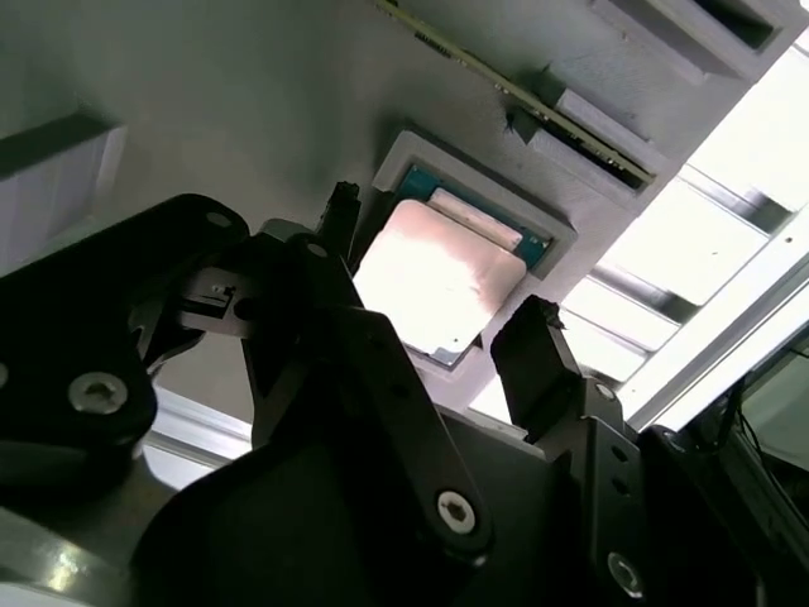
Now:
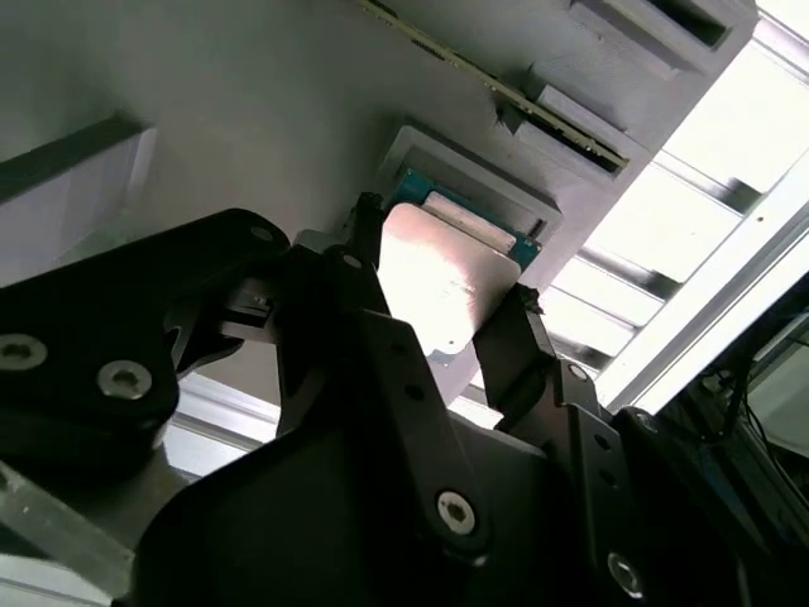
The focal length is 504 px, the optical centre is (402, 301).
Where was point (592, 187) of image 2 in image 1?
[611, 204]
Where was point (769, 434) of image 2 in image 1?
[763, 444]
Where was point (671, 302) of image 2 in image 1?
[687, 326]
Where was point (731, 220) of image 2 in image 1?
[757, 240]
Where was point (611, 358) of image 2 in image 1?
[620, 383]
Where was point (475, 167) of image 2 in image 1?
[482, 178]
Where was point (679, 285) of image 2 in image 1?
[697, 308]
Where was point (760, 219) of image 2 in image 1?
[788, 240]
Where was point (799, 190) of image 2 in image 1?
out of view
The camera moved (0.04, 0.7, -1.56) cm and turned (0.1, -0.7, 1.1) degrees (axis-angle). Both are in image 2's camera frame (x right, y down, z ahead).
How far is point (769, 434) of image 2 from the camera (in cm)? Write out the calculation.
Match in image 1: (763, 444)
Lens distortion: small
Without the rotation = (763, 444) rotated by (-0.1, 0.7, -1.1) degrees = (775, 439)
Parallax in x = 775 - 769 = 6 px, too small to triangulate
Depth ≈ 117.7 cm
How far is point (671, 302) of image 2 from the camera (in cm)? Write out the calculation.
Match in image 1: (687, 326)
Lens distortion: small
Without the rotation = (687, 326) rotated by (-0.1, 0.7, -1.1) degrees = (696, 321)
Parallax in x = 696 - 671 = 25 px
Pixels from centre = 696 - 402 = 294 px
Depth = (focal length * move right - pixels from centre * move ahead) / parallax = (504 * 0.04 - 294 * (-1.56)) / 25 = (20.16 - (-458.64)) / 25 = 478.8 / 25 = 19.2 cm
